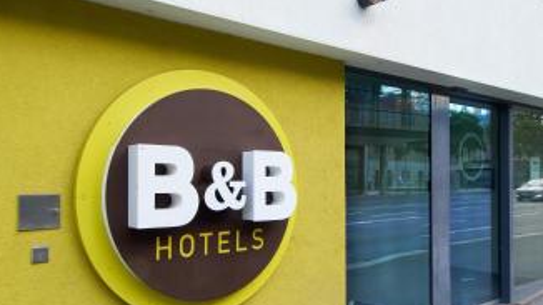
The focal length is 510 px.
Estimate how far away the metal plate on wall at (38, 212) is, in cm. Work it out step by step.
Edge pixels: (17, 212), (60, 212)
Physical span ≈ 25.6 cm
Apparent span = 60 − 17 = 43 px
Distance from the camera = focal length × physical span / apparent span = 510 × 25.6 / 43 = 303.6 cm
